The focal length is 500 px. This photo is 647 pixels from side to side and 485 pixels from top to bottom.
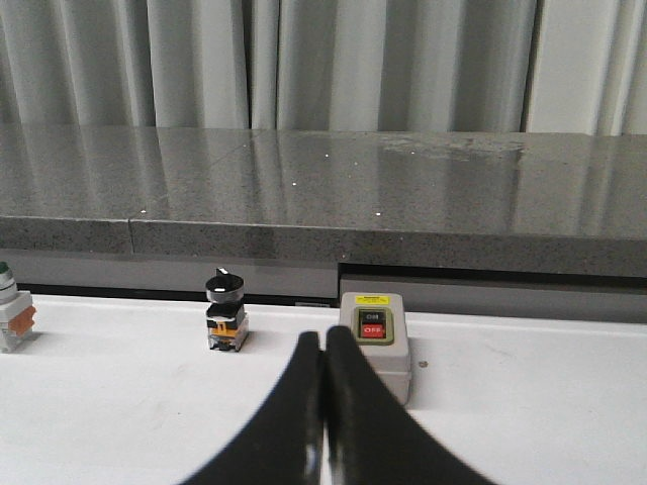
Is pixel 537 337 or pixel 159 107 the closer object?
pixel 537 337

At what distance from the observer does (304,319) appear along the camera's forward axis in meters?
0.523

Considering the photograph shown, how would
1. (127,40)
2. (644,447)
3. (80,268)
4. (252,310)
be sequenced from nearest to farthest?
(644,447) → (252,310) → (80,268) → (127,40)

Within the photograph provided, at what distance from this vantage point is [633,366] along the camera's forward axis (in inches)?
17.64

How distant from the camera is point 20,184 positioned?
0.661 m

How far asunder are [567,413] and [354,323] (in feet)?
0.583

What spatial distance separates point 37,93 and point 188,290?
2.812 feet

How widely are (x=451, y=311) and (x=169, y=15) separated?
0.861 meters

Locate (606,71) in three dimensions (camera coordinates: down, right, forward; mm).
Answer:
(-311, 556, 977)

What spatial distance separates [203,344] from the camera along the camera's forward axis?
48.1 centimetres

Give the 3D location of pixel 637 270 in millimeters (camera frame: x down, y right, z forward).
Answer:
(38, 305, 484)

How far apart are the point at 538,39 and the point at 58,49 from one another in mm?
1021

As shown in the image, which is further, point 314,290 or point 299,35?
point 299,35

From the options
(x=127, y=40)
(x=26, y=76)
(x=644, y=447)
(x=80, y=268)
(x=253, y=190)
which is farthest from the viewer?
(x=26, y=76)

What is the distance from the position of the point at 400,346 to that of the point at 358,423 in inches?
12.80

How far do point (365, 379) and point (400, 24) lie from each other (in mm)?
1047

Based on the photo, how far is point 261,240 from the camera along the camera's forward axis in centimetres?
52.2

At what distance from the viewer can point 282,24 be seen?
100.9 centimetres

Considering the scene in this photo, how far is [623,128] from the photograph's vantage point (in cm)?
102.4

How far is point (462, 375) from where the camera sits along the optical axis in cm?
43.5

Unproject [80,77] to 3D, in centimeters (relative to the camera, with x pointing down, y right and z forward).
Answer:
(-34.0, -53.1, 111.1)

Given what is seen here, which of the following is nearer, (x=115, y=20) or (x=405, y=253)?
(x=405, y=253)

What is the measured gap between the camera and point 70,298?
565 mm
